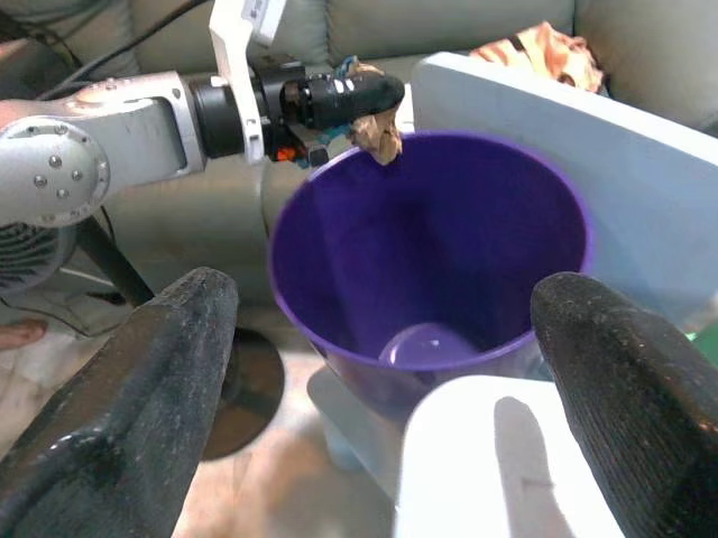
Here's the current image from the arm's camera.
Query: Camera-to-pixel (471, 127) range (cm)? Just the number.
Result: 49.5
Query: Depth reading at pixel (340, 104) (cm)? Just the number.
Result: 29.0
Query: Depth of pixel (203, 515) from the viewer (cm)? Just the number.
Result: 86.3
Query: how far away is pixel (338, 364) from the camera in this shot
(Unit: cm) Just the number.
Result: 36.2
